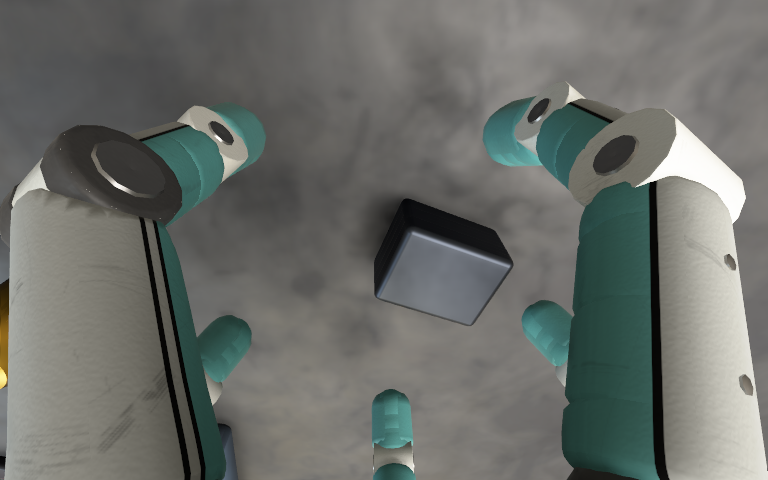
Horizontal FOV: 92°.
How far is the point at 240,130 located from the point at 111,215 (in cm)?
5.1

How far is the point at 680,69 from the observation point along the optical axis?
14.2 cm

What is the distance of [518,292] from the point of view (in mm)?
195

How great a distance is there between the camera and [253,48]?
0.135 m

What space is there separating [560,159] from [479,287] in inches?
3.47

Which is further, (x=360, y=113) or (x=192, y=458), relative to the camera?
(x=360, y=113)

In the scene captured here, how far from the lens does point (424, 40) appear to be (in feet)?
0.444

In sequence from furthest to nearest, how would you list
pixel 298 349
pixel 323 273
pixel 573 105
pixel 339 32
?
1. pixel 298 349
2. pixel 323 273
3. pixel 339 32
4. pixel 573 105

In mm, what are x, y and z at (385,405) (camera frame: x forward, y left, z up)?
(167, -1, -74)

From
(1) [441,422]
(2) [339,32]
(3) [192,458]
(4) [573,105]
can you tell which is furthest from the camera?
(1) [441,422]

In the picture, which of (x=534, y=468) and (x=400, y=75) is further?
(x=534, y=468)

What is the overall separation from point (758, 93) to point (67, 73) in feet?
0.866

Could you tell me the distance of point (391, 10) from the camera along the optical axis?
5.14 inches

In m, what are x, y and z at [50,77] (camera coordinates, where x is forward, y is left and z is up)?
(0.139, 0.123, 0.060)

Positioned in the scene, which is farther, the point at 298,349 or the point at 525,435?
the point at 525,435

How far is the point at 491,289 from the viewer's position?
0.156 meters

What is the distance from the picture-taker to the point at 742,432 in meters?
0.037

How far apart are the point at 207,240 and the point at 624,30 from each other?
0.621 ft

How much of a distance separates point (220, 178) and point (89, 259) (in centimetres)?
4.2

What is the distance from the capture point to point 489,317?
0.203m

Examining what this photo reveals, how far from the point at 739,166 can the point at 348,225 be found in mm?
173

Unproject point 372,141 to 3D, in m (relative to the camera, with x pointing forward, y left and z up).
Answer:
(0.153, 0.005, 0.040)

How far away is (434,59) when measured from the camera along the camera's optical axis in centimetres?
13.9
